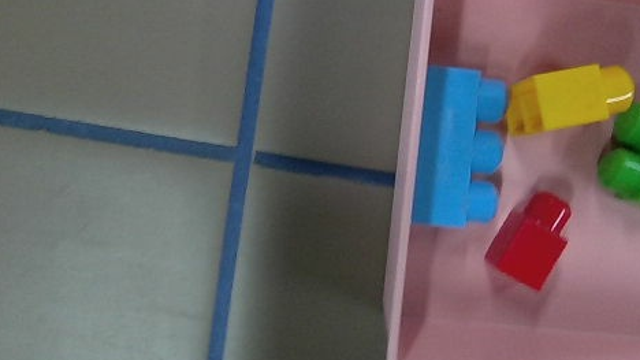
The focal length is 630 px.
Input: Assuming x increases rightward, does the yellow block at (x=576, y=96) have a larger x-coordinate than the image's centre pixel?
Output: Yes
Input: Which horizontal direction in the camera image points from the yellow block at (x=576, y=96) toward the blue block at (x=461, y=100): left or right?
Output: Left
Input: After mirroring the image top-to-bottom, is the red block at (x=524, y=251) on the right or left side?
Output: Right
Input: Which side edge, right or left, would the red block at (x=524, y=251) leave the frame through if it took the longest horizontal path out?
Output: Left
